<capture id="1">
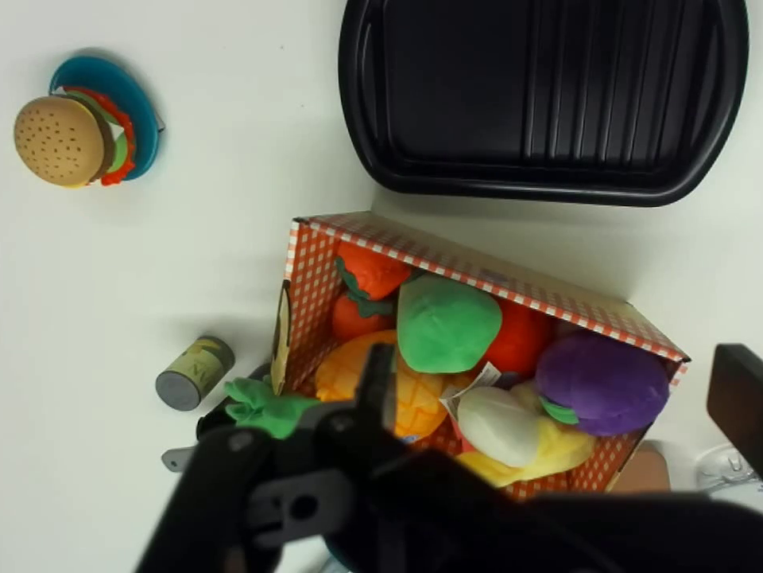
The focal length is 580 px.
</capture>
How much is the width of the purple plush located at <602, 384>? 3.2 inches
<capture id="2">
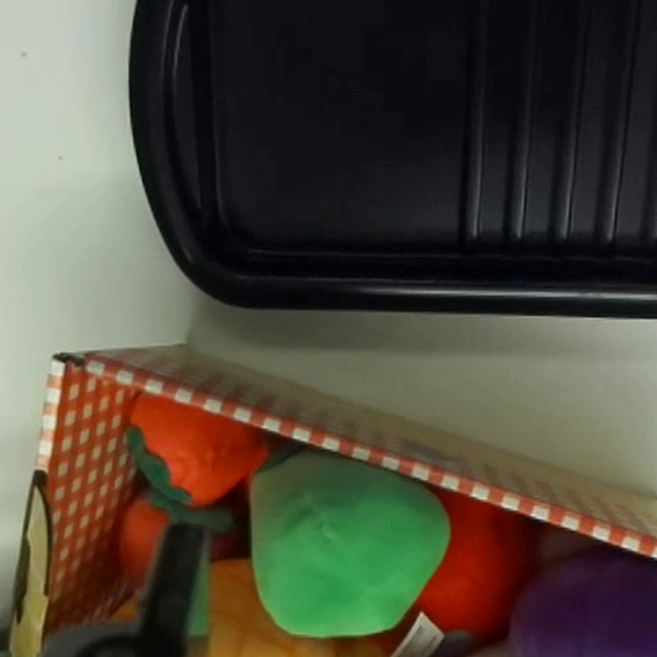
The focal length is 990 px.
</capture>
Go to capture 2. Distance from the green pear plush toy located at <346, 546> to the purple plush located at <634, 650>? 4.0 inches
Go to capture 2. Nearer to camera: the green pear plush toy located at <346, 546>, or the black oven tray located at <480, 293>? The green pear plush toy
